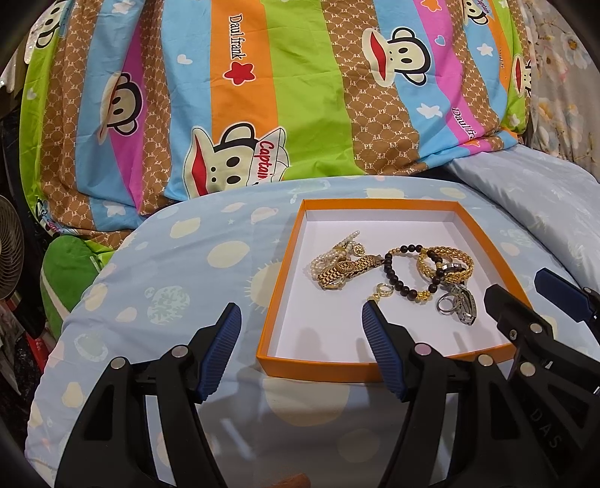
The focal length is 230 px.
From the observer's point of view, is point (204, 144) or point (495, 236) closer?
point (495, 236)

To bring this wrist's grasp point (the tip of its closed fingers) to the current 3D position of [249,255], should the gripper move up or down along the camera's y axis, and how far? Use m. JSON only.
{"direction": "up", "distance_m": 0.021}

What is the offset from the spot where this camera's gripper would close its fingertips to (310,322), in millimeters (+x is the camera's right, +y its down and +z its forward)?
(9, 27, 43)

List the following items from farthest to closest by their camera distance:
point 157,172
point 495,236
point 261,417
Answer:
1. point 157,172
2. point 495,236
3. point 261,417

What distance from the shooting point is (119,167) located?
1.363 feet

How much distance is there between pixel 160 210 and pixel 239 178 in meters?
0.18

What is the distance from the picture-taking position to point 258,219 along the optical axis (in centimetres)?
31.2

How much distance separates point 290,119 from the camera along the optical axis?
1.343 feet

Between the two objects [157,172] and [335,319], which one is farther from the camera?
[157,172]

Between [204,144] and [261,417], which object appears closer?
[261,417]

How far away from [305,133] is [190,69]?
11.83 inches

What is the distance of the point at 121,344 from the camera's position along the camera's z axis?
0.16 m

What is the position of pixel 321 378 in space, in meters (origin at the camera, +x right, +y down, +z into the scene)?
(0.014, 0.085, 0.127)

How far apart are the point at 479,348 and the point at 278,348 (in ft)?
0.52

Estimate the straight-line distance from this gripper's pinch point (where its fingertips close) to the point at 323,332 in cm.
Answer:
4.9

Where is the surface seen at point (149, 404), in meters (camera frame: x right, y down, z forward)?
(-0.113, 0.122, 0.114)

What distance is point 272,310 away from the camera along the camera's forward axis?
0.15 meters

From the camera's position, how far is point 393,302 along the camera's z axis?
0.18 m

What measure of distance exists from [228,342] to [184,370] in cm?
3.0

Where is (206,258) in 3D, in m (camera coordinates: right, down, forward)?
(-0.110, 0.017, 0.254)

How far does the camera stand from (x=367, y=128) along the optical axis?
16.91 inches

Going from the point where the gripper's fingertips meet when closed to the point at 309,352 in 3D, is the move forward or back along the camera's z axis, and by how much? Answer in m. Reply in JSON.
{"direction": "forward", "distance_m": 0.021}

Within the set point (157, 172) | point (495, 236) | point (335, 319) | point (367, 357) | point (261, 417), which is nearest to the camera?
point (261, 417)

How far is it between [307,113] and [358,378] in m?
0.45

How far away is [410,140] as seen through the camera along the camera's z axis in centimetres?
39.2

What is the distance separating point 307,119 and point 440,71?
424 mm

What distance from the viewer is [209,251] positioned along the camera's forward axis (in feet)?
0.86
